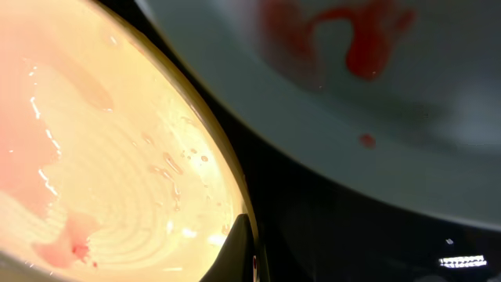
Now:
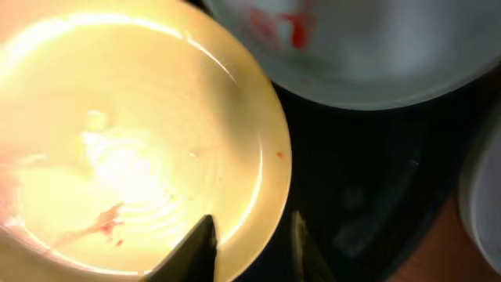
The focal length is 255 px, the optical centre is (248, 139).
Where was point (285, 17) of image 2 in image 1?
[339, 16]
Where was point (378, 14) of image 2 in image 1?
out of view
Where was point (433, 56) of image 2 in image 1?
out of view
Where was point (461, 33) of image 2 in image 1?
out of view
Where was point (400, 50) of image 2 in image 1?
out of view
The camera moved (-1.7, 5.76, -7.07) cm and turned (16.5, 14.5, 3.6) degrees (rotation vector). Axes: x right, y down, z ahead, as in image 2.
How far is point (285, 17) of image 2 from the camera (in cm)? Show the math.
Same point in image 1: (339, 16)
Lens distortion: small
Without the rotation = (339, 16) rotated by (-16.5, -14.5, -3.6) degrees = (261, 99)
Parallax in y = 99 - 17 = 82 px
Pixels from centre = 99 - 139 = -40 px
Depth = (focal length × move down - pixels from centre × move ahead) / parallax = (255 × 5.76 - (-40) × (-7.07)) / 82 = (1468.8 - 282.8) / 82 = 1186 / 82 = 14.5 cm
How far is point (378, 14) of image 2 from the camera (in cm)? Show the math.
Same point in image 1: out of view, so can't triangulate
Depth ≈ 14.5 cm
